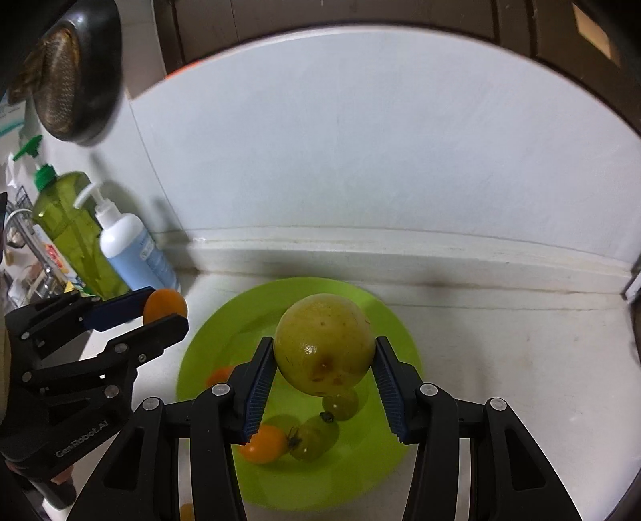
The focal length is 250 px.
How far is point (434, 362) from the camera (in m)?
0.20
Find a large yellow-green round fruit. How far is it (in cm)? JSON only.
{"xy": [323, 340], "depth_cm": 9.3}
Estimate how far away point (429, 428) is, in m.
0.06
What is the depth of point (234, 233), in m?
0.27
